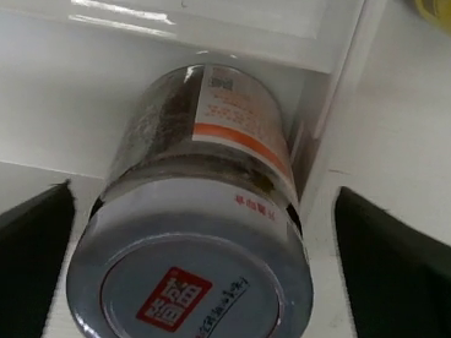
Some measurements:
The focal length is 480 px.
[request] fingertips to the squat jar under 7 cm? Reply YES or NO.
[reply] YES
